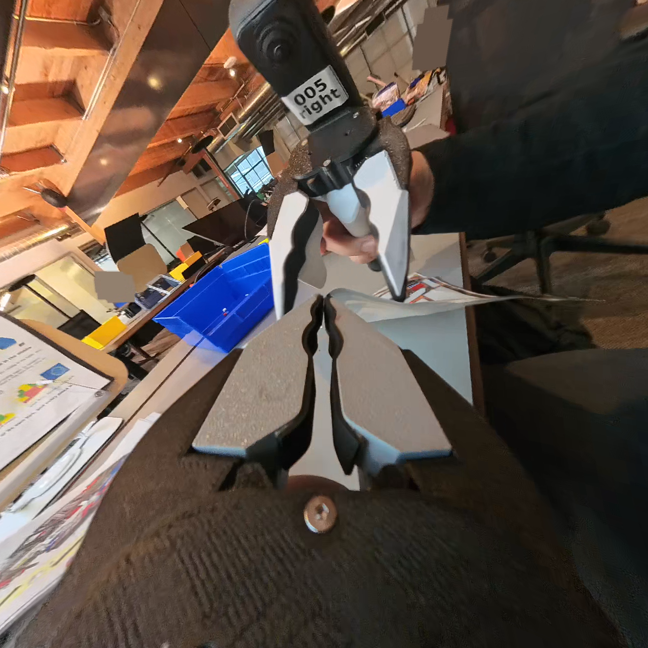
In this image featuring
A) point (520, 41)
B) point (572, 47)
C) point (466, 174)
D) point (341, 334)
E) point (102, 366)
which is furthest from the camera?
point (520, 41)

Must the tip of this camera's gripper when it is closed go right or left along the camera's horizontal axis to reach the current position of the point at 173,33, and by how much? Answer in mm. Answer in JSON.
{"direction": "left", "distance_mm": 1759}

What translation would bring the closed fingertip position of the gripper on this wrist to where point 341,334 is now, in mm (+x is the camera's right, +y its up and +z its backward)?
(7, -19, 50)

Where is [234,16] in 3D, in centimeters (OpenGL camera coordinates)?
(-4.7, 16.2, -14.4)

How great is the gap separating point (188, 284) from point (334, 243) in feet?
6.564

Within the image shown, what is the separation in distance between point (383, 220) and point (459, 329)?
122mm

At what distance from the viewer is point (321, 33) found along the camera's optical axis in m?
0.152

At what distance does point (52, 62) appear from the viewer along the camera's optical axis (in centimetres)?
342.4

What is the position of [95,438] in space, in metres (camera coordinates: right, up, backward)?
(-0.447, -0.223, -0.531)

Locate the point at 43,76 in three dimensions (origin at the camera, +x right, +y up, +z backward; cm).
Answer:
(-361.5, 319.3, -350.2)

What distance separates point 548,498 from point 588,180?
0.838ft

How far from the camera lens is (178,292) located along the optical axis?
1894 mm

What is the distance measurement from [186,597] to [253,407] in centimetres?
3.8

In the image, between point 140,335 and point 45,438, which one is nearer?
point 45,438

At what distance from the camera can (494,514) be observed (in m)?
0.053

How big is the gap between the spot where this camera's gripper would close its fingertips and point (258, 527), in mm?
117

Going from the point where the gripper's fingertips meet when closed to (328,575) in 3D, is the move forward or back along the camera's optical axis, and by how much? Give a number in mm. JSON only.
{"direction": "back", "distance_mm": 110}

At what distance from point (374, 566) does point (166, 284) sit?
235.6 centimetres

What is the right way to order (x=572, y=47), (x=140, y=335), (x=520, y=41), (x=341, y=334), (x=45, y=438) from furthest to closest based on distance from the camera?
1. (x=140, y=335)
2. (x=520, y=41)
3. (x=572, y=47)
4. (x=45, y=438)
5. (x=341, y=334)

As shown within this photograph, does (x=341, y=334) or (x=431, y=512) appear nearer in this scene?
(x=431, y=512)

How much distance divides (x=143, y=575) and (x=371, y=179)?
18.7 centimetres

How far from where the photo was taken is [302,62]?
16.4 centimetres

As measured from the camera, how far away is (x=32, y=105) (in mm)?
3709

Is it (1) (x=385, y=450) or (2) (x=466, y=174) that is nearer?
(1) (x=385, y=450)

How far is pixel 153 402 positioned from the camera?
0.514 meters

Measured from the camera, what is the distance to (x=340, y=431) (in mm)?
74

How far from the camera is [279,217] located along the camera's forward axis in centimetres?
19.9
